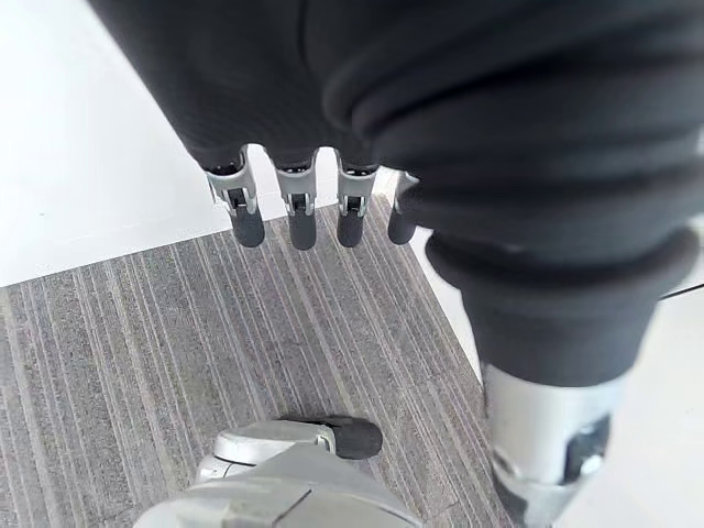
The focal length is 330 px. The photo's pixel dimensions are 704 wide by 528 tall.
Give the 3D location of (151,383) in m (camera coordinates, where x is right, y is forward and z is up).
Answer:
(-0.351, 0.557, -0.187)

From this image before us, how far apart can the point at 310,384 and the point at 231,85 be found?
2.031ft

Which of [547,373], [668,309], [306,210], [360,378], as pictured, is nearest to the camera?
[547,373]

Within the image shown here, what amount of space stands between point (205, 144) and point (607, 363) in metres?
0.096

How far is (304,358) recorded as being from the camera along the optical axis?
2.090ft

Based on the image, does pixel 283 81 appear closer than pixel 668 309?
Yes

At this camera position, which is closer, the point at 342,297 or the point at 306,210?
the point at 306,210

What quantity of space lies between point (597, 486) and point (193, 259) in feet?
2.651

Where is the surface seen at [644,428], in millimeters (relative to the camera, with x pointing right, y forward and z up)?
(365, 425, -202)

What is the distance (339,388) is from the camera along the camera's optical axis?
24.89 inches

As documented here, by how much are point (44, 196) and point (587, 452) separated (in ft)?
1.872

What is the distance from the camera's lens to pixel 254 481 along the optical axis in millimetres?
217

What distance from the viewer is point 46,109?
1.016 feet

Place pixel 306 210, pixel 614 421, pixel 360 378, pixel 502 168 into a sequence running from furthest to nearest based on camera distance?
pixel 360 378 > pixel 614 421 > pixel 306 210 > pixel 502 168

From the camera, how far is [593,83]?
0.039 metres

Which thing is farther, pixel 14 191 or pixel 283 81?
pixel 14 191

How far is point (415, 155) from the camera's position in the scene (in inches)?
2.18

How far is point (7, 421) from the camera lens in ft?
1.572

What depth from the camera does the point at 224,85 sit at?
6.0 cm

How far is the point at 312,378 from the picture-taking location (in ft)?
2.062

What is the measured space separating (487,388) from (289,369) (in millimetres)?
584

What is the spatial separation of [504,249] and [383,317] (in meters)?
0.651

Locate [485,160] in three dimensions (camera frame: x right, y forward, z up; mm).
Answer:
(18, 49, 16)
